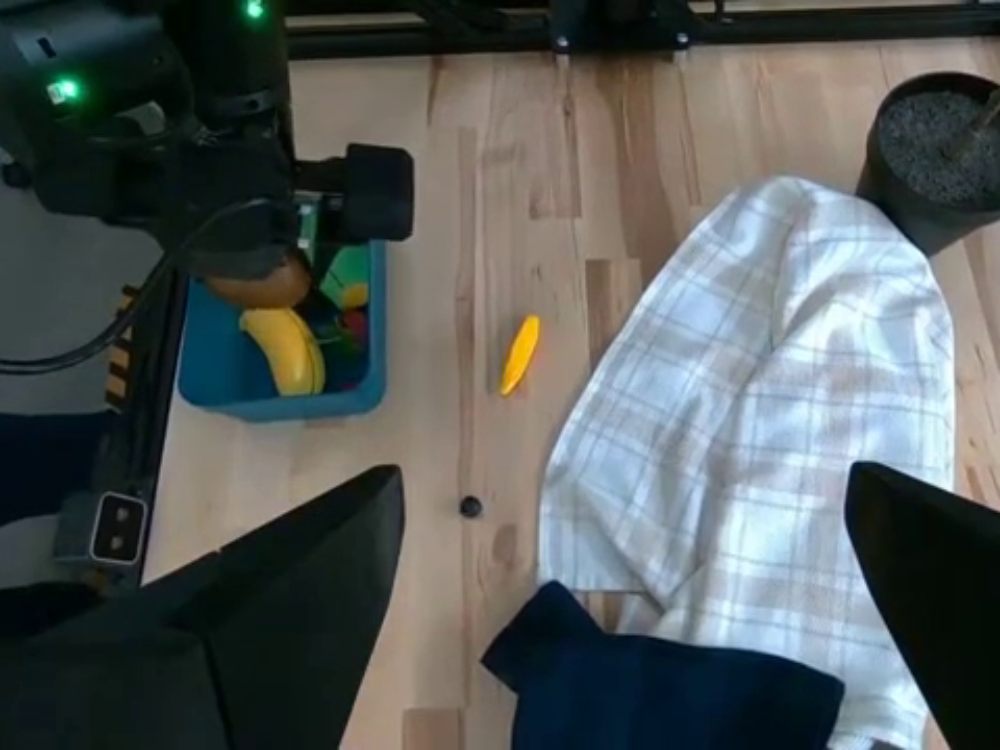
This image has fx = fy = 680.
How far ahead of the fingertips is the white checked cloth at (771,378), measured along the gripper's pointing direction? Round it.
roughly 0.36 meters
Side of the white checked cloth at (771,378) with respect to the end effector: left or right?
right
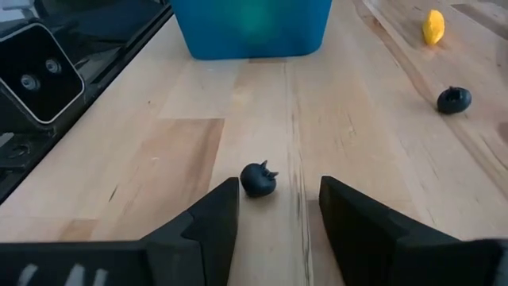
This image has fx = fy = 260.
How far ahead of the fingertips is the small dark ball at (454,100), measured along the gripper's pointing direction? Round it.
roughly 0.05 meters
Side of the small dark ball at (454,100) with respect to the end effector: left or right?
right
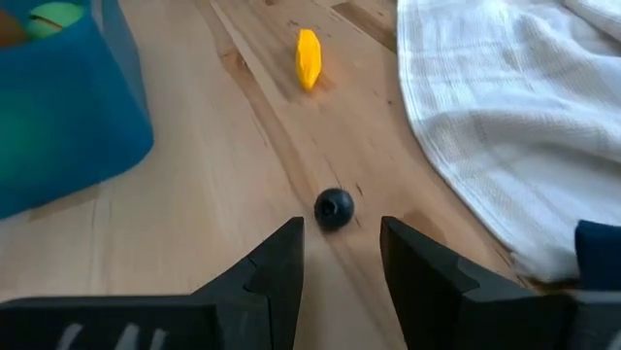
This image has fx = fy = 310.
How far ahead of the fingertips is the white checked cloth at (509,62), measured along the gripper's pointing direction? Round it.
roughly 0.09 meters
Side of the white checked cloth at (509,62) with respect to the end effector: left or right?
right
